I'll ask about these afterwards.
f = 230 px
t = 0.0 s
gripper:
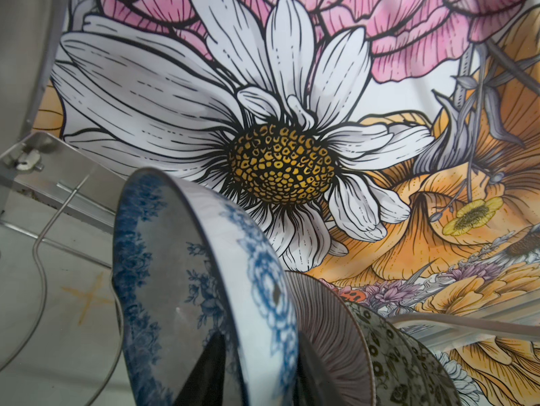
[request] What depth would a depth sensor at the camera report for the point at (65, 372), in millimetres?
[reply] 117
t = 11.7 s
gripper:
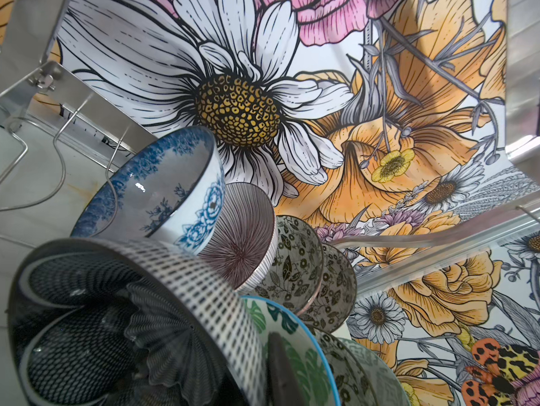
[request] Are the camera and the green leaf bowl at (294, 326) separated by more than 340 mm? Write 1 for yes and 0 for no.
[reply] 0
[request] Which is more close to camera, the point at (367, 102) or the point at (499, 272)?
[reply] point at (367, 102)
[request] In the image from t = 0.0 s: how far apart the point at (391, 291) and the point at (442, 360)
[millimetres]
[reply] 282
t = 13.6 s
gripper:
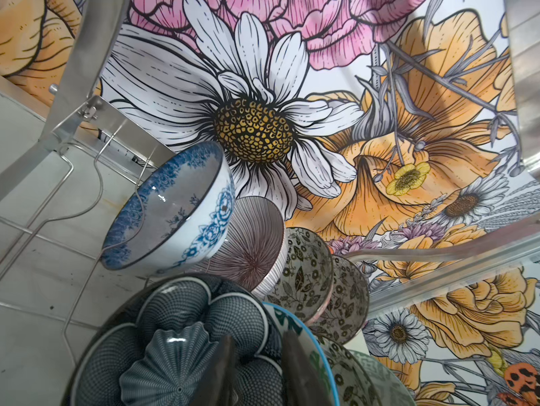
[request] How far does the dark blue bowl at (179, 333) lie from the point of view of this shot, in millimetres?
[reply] 147
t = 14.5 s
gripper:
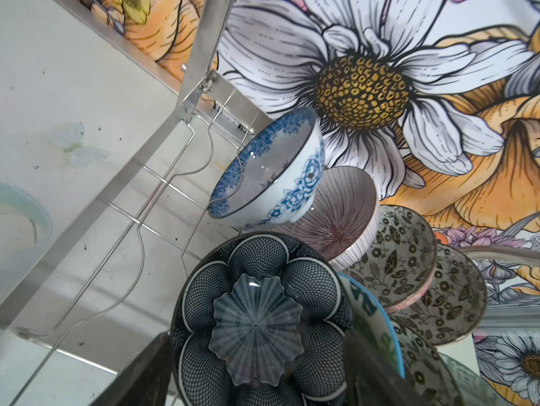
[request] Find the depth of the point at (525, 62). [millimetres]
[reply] 222
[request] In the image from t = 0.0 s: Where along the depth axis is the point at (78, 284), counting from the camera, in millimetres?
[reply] 145
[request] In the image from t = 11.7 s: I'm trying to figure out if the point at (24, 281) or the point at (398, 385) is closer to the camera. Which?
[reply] point at (24, 281)
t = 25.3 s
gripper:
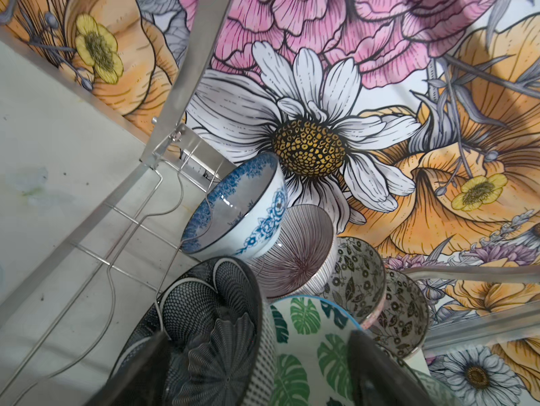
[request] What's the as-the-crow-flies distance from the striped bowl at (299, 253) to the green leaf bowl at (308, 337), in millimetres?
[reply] 100
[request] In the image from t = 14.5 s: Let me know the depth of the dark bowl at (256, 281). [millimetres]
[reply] 172
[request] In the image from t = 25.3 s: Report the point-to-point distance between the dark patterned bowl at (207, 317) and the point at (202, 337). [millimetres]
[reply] 13
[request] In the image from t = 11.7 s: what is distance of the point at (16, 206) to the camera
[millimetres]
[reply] 158
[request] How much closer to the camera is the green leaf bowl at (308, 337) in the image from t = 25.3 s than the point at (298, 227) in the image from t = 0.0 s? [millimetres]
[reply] 74
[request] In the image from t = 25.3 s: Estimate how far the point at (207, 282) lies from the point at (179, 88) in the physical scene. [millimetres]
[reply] 175
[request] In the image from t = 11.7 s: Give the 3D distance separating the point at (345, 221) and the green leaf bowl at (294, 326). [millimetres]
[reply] 350
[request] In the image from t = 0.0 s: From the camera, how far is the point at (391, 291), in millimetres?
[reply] 397
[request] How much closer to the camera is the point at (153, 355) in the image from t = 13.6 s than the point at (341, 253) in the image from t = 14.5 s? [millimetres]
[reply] 41
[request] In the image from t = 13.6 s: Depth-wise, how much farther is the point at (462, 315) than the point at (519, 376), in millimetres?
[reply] 93
